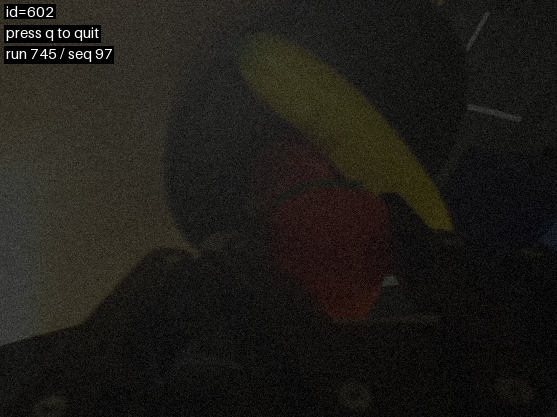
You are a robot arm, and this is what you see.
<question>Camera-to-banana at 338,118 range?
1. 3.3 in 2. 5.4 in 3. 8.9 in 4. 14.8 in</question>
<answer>3.</answer>
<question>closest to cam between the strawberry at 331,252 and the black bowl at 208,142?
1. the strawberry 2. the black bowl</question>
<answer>1.</answer>
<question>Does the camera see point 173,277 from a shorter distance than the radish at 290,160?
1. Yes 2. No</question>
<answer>1.</answer>
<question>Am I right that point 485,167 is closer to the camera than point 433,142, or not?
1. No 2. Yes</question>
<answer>1.</answer>
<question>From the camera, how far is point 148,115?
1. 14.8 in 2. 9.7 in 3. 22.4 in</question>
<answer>2.</answer>
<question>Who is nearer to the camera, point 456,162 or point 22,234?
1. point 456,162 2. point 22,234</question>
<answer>2.</answer>
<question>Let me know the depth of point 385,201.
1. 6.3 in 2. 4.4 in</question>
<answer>1.</answer>
